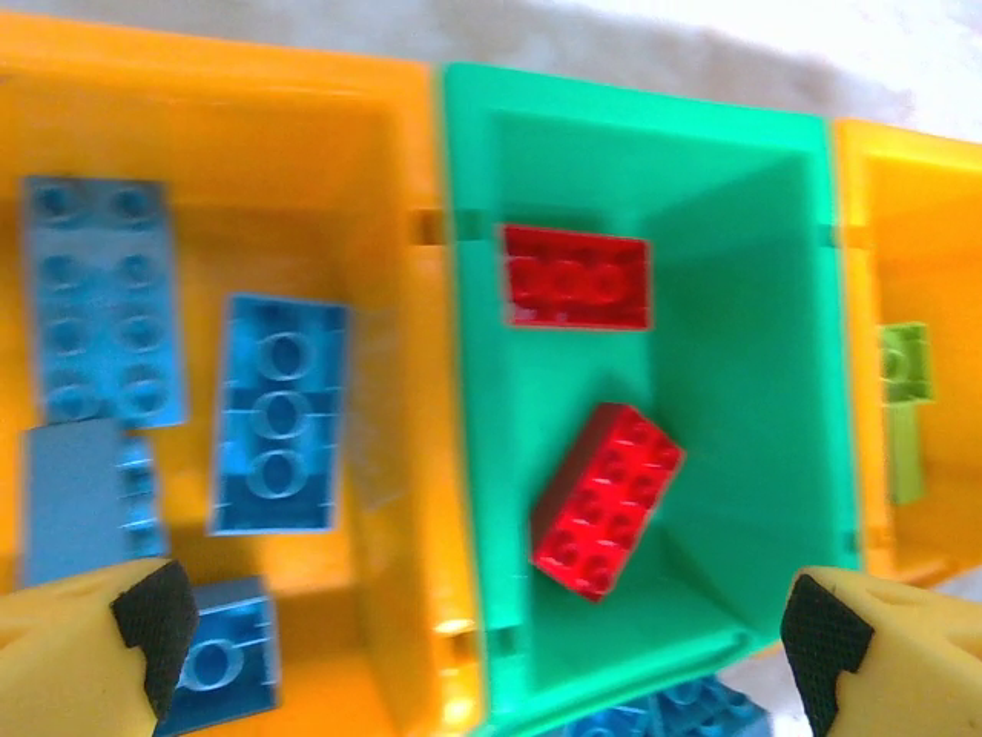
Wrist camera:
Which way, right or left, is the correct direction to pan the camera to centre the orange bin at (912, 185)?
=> right
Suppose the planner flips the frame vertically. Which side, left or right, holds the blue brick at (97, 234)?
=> left
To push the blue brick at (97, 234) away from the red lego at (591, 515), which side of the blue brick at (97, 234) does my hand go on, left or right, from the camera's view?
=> right
